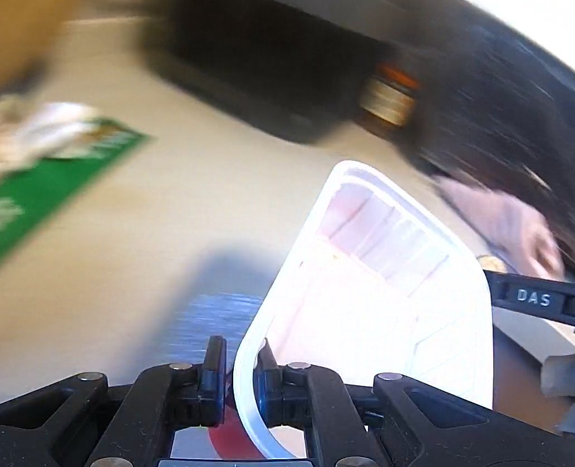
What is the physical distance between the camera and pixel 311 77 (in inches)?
19.45

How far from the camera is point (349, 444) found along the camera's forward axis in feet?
0.217

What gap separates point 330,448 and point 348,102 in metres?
0.530

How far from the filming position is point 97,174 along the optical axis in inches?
13.41

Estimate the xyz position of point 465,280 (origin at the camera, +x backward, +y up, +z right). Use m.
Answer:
(-0.220, -0.026, 0.101)

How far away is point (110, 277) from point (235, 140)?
27.3 cm

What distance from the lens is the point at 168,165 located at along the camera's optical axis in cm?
40.5

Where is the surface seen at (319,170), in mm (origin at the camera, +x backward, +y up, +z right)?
(-515, 79, 40)

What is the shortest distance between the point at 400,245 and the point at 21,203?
260 millimetres

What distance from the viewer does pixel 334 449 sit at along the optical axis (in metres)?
0.064

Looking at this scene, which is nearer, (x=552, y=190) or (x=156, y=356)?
(x=156, y=356)

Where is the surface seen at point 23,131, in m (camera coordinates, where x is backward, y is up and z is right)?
(-0.281, 0.086, -0.210)

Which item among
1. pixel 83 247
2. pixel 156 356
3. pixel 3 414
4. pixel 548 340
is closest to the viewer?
pixel 3 414

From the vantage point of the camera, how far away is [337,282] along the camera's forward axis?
0.782 feet

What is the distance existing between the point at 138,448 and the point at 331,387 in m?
0.047

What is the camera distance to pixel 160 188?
37.0cm

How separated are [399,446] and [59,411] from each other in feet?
0.225

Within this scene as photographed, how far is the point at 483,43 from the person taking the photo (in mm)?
497

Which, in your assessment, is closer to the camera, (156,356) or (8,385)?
(8,385)

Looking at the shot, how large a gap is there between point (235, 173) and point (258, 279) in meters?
0.149

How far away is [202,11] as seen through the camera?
0.485 metres

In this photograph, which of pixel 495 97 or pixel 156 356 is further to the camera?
pixel 495 97

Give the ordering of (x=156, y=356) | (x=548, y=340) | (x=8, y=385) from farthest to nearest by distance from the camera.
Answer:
(x=548, y=340) > (x=156, y=356) > (x=8, y=385)
